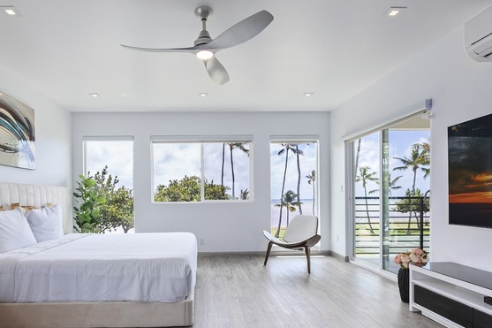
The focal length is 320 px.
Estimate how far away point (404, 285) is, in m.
3.154
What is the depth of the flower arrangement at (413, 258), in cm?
308.0
